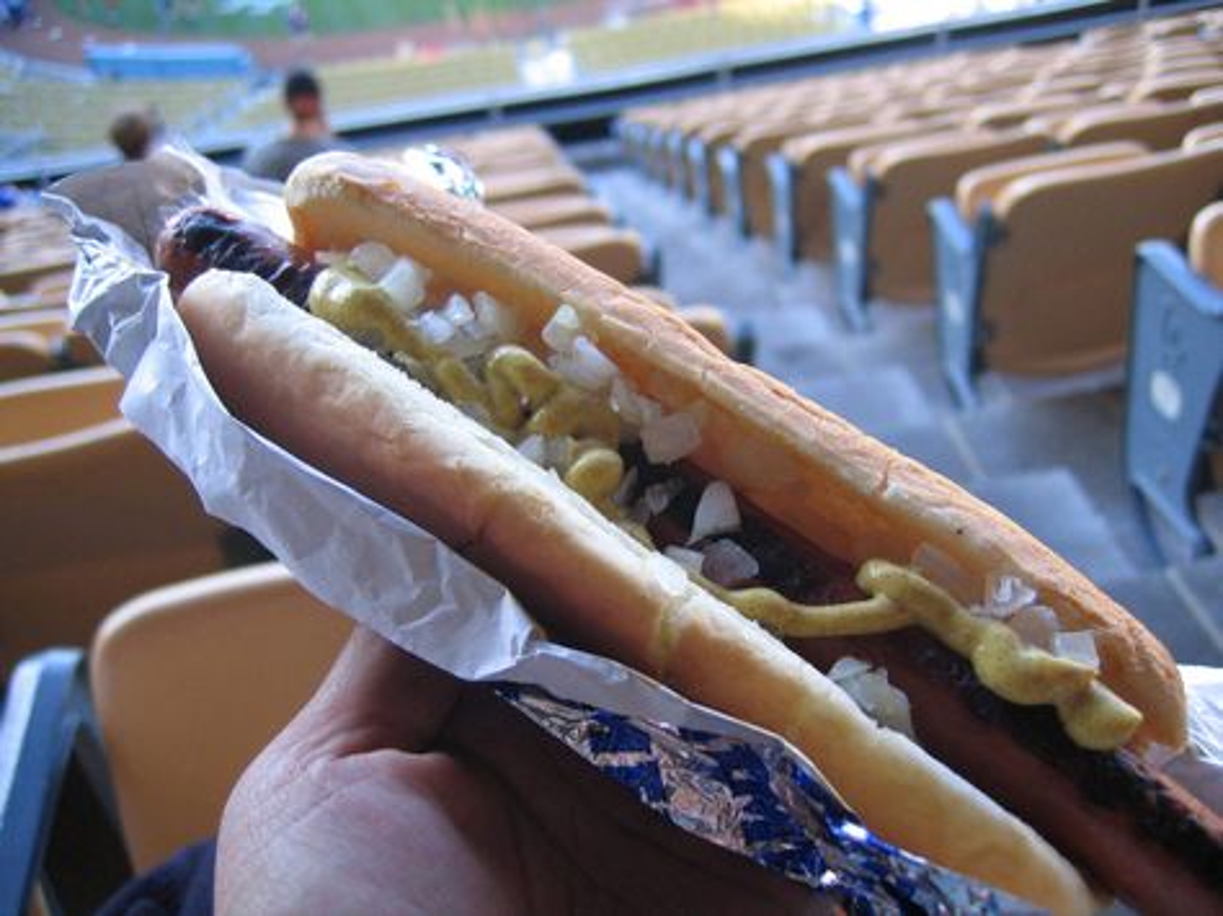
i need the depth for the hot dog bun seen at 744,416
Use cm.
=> ~28.2 cm
